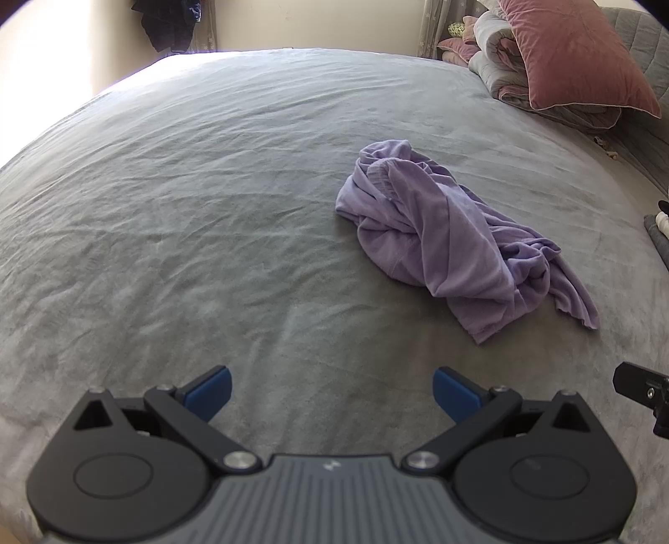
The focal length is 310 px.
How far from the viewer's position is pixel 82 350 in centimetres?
18.1

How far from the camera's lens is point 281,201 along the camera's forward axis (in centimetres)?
29.7

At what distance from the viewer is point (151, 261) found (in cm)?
24.1

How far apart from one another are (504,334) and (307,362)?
0.145 meters

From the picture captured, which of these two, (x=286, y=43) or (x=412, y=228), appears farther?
(x=286, y=43)

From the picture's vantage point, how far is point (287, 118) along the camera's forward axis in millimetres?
450

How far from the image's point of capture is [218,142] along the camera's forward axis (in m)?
0.394

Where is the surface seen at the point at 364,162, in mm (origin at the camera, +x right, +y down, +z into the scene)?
(30, -123, 271)

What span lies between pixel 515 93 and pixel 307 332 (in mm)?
958

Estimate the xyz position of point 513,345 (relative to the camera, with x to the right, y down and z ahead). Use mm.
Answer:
(135, 37, 202)

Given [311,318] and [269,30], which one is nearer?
[311,318]

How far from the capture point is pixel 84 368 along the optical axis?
0.172 meters

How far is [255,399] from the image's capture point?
0.173 m

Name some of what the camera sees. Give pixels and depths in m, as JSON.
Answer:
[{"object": "crumpled shirt", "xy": [452, 234], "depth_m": 0.206}]

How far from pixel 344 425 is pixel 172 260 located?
0.632 feet

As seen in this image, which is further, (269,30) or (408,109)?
(269,30)

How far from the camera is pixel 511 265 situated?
217mm

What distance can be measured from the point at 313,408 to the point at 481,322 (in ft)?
0.417
